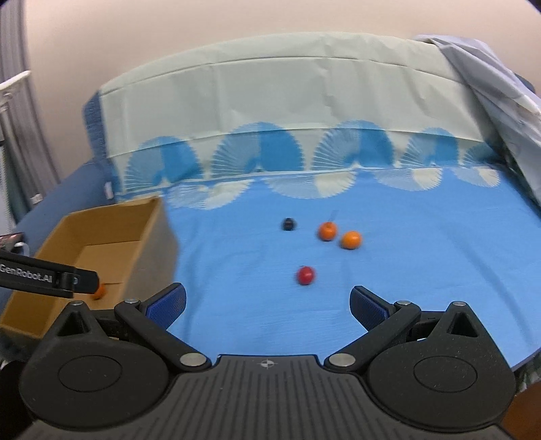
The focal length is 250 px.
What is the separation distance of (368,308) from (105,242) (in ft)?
1.97

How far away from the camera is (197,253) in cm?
51.2

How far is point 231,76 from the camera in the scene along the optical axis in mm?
609

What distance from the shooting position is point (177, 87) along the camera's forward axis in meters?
0.61

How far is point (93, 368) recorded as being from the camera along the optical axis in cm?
4.4

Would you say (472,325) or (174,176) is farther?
(174,176)

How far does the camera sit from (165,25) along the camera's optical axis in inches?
23.80

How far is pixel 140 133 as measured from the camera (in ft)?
2.16

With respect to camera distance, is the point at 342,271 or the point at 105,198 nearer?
the point at 342,271

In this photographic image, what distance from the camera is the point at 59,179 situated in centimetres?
87.7

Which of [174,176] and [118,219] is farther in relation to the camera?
[174,176]

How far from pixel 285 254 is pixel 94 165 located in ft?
2.23

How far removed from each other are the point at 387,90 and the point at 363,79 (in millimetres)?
82

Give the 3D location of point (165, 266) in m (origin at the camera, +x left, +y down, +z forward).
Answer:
(0.191, 0.074, 0.439)

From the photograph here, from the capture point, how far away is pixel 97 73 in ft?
2.21

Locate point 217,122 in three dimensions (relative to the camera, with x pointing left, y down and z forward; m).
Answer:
(0.143, -0.294, 0.661)

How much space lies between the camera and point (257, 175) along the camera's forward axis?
2.376 ft

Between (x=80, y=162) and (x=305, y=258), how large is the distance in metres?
1.07

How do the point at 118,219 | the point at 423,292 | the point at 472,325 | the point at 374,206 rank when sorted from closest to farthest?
the point at 472,325
the point at 423,292
the point at 118,219
the point at 374,206

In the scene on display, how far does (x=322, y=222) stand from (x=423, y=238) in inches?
8.91

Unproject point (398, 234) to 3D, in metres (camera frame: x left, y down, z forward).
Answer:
(-0.272, 0.015, 0.481)

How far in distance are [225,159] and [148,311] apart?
0.66m

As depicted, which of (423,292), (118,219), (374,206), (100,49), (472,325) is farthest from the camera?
(100,49)
